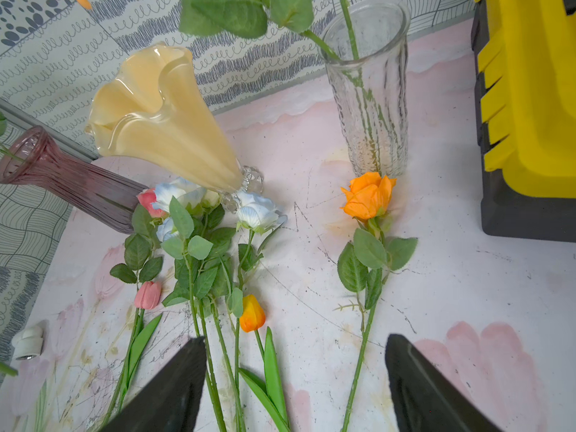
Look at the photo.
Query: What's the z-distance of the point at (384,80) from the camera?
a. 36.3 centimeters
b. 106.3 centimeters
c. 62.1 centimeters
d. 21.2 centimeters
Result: d. 21.2 centimeters
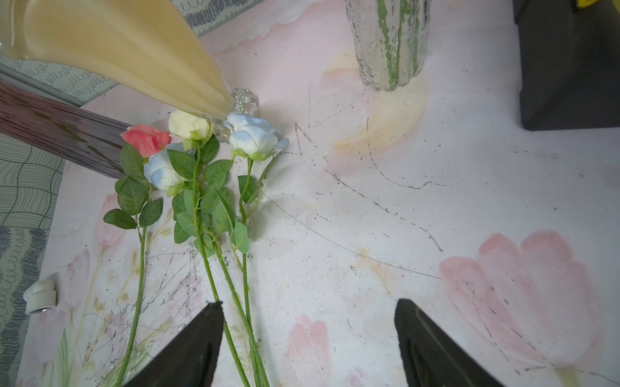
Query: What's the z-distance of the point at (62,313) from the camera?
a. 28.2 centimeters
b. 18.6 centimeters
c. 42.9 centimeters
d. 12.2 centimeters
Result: c. 42.9 centimeters
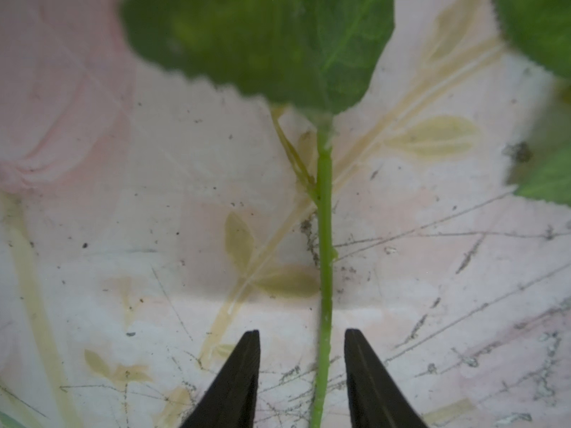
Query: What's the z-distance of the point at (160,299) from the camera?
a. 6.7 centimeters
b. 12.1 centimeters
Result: b. 12.1 centimeters
